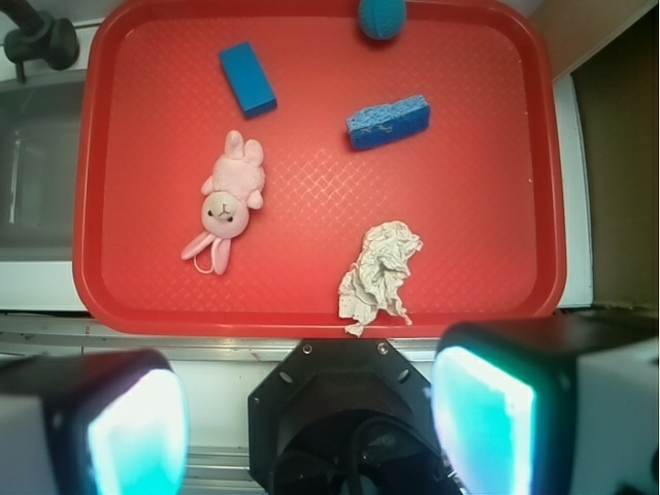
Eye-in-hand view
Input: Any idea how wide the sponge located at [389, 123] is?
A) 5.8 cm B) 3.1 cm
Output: B) 3.1 cm
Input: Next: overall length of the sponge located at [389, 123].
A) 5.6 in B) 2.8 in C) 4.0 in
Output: B) 2.8 in
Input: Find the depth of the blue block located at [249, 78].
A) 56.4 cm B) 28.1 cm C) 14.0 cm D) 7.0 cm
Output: B) 28.1 cm
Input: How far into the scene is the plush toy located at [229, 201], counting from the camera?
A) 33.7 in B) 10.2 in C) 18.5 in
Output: B) 10.2 in
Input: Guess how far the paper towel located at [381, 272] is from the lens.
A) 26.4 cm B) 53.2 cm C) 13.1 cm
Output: A) 26.4 cm
